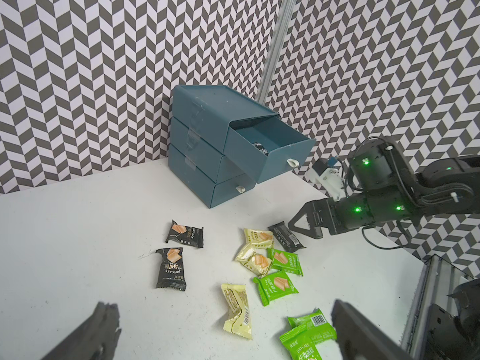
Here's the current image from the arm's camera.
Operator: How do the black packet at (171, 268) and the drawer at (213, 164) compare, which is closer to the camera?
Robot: black packet
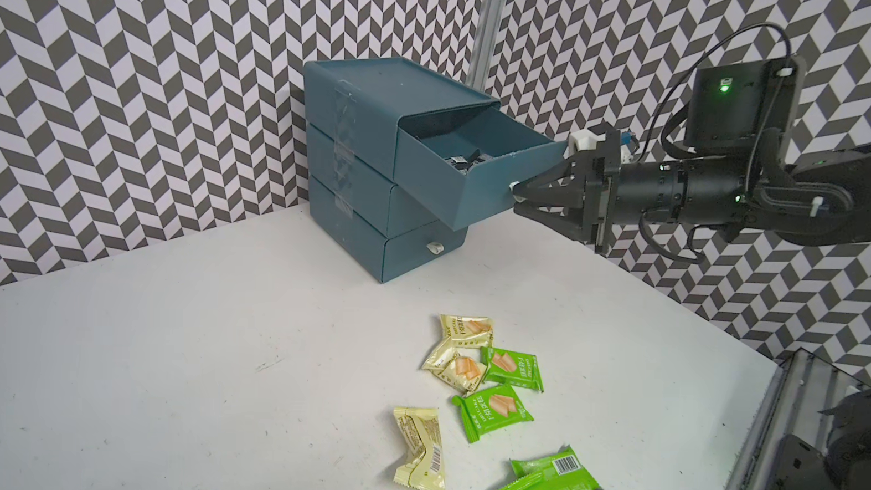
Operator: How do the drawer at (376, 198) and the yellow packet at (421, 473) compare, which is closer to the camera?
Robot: yellow packet
